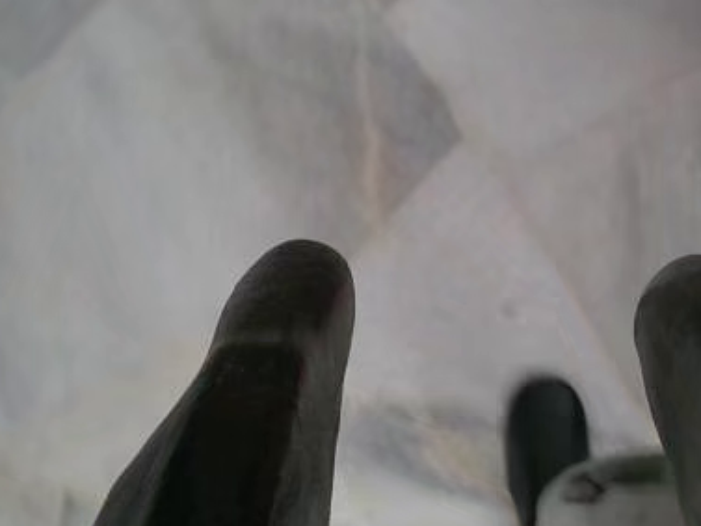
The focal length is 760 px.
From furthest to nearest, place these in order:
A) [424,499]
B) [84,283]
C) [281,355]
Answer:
1. [84,283]
2. [424,499]
3. [281,355]

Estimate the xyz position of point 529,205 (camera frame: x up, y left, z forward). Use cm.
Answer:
(5.1, -15.9, 66.7)

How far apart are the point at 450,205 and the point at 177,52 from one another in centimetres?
28.7

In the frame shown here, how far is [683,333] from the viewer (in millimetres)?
84

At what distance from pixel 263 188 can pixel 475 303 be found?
21.7 centimetres

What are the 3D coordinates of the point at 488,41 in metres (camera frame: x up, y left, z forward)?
(0.199, -0.124, 0.679)

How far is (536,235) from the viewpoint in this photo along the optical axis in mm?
664

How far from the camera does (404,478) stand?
67.2 centimetres

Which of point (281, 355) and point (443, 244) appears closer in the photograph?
point (281, 355)

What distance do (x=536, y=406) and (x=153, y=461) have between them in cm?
61.5

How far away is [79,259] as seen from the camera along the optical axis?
726 mm

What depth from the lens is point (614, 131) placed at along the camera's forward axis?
0.658m

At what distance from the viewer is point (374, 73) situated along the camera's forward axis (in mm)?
693

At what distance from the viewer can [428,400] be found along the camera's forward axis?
67.2 centimetres

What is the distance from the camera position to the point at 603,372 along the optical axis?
2.133 feet

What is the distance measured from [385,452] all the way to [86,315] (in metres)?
0.298

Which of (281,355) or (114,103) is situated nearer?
(281,355)

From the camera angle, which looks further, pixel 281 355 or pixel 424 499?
pixel 424 499

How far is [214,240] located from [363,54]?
0.215 meters

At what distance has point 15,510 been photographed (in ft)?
2.378

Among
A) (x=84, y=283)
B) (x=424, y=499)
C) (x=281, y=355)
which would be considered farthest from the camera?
(x=84, y=283)

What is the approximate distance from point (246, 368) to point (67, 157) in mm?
711

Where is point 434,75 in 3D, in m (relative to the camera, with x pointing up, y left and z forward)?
(0.169, -0.076, 0.685)
